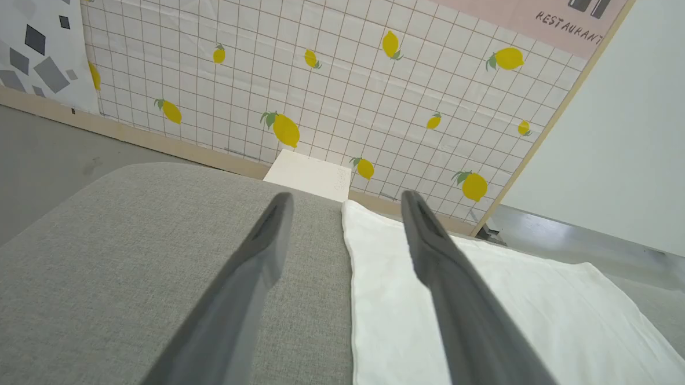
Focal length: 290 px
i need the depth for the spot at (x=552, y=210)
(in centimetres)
~111.2 centimetres.

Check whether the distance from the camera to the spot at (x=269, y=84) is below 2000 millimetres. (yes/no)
Yes.

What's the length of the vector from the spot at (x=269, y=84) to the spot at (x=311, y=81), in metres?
~0.115 metres.

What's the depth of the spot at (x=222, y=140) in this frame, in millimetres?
~849 millimetres.

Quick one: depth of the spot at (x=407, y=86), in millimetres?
~722 millimetres.

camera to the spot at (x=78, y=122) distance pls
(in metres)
~0.851 metres.

